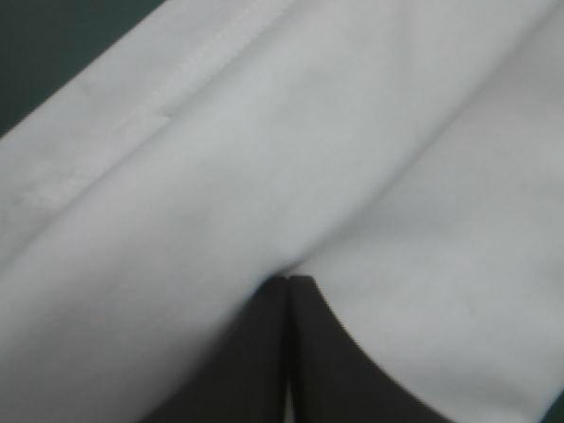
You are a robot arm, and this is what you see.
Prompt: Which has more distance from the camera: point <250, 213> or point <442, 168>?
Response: Point <442, 168>.

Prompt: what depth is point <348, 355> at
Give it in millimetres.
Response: 82 millimetres.

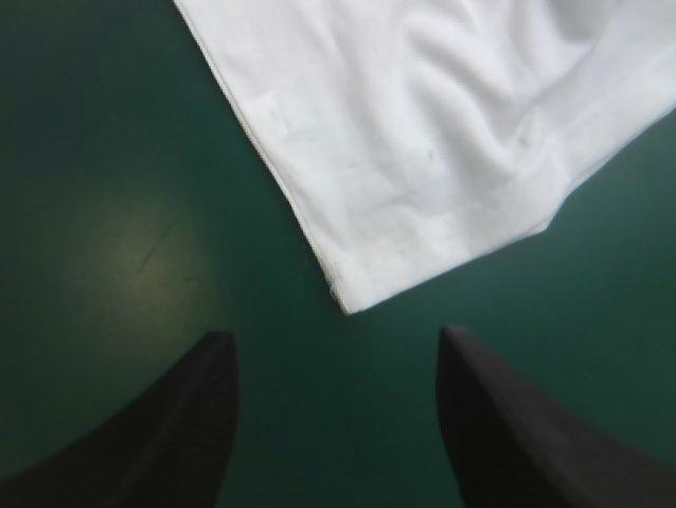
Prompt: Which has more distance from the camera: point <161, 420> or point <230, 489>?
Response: Point <230, 489>.

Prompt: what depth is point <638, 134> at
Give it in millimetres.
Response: 223 millimetres.

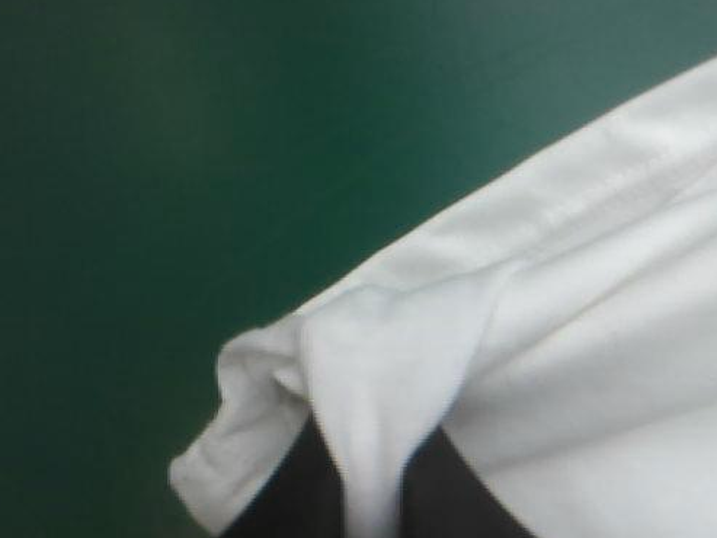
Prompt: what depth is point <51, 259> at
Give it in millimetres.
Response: 211 millimetres.

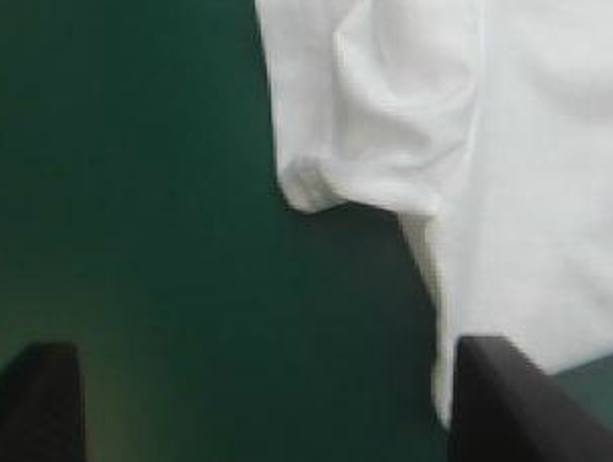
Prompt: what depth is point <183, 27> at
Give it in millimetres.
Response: 337 millimetres.

